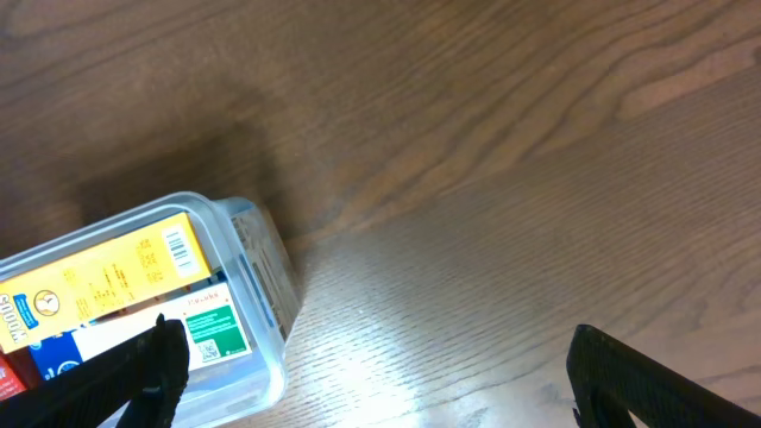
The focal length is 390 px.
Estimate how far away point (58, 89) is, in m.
0.292
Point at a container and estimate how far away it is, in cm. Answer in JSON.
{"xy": [236, 386], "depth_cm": 25.8}
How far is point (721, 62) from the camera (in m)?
0.283
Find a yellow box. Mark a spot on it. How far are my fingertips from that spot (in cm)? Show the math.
Where the fingertips would meet: at (376, 354), depth ≈ 9.5 cm
Yellow box: at (149, 262), depth ≈ 21.9 cm
Forward = object depth − fingertip depth = 21.9 − 9.5 = 12.4 cm
Right of the fingertips ≈ -13.0 cm
Down from the fingertips ≈ -0.6 cm
Distance = √(forward² + right² + down²) = √(12.4² + (-13.0)² + (-0.6)²) = 18.0 cm
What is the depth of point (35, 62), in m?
0.290
